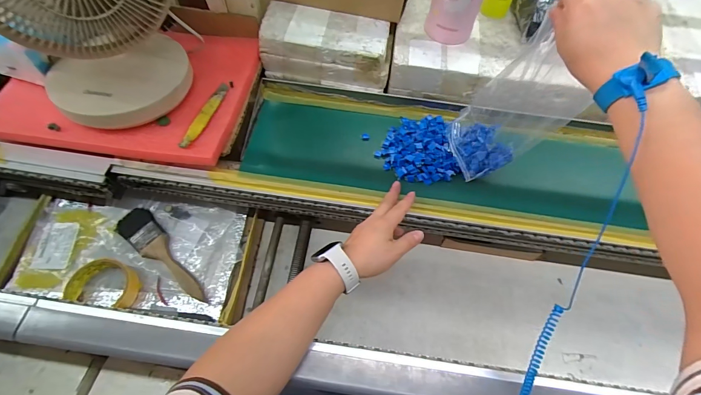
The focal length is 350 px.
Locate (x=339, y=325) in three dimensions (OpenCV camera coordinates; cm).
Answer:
(-1.6, 19.3, 52.4)

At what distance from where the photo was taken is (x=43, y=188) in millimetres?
580

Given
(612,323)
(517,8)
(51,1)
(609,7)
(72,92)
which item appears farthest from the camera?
(517,8)

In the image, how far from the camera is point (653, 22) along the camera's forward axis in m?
0.290

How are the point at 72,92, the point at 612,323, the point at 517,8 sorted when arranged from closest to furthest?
the point at 72,92 → the point at 612,323 → the point at 517,8

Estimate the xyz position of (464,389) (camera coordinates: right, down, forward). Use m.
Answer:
(0.128, 0.215, 0.388)

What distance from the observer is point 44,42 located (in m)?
0.409

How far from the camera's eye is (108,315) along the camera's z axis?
40.7 cm

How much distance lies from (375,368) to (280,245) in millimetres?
254

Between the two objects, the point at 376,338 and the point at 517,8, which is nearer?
the point at 376,338

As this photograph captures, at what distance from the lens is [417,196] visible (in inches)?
19.67

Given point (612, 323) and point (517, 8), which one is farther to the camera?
point (517, 8)

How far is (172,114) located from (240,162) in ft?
0.405

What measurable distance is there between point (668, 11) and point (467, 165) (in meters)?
0.521

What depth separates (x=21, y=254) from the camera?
1.682ft

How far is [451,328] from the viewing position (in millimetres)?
534

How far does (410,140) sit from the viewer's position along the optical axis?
0.540 metres

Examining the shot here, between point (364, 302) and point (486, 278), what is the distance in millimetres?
205

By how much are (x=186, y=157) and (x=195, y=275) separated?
177 mm

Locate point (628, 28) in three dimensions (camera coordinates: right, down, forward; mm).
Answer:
(231, -141, 287)

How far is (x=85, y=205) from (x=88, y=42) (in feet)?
0.933

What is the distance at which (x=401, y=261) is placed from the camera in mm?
576

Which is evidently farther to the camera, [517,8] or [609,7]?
[517,8]
